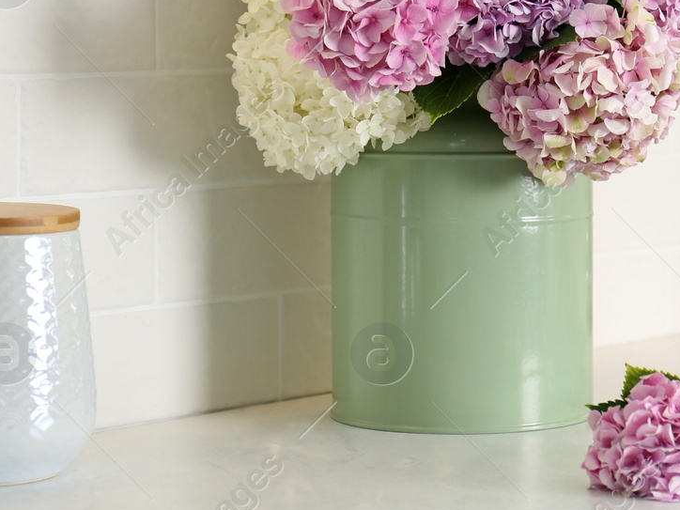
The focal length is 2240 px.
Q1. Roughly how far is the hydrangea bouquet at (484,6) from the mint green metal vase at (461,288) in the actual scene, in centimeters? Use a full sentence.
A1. The real-world distance between the hydrangea bouquet at (484,6) and the mint green metal vase at (461,288) is approximately 18.9cm.

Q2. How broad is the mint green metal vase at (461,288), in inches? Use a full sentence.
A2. Measured across, the mint green metal vase at (461,288) comes to 6.5in.

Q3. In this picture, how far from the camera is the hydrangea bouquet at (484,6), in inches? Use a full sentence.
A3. From the lens, the hydrangea bouquet at (484,6) is about 51.8in away.

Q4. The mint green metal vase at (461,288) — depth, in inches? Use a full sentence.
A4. The camera is separated from the mint green metal vase at (461,288) by 54.9in.

